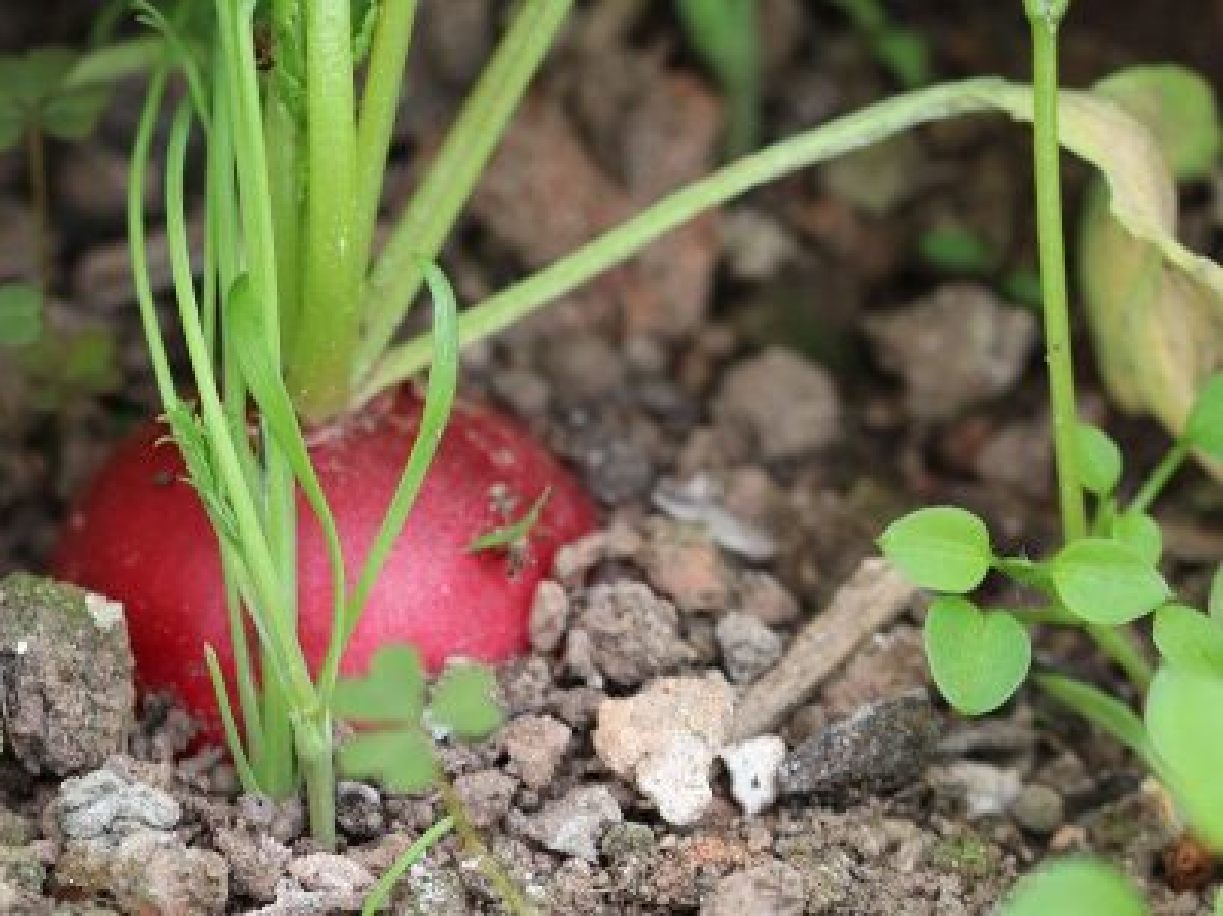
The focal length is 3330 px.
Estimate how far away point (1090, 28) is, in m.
0.269
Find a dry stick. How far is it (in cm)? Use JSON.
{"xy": [825, 643], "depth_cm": 22.0}
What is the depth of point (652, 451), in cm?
24.8
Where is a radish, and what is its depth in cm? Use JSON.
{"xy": [360, 476], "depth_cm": 21.8}
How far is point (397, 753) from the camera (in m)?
0.191
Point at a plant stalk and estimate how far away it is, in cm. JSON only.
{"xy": [1054, 275], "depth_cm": 20.6}
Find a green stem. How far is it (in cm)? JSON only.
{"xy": [701, 202], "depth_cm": 21.7}
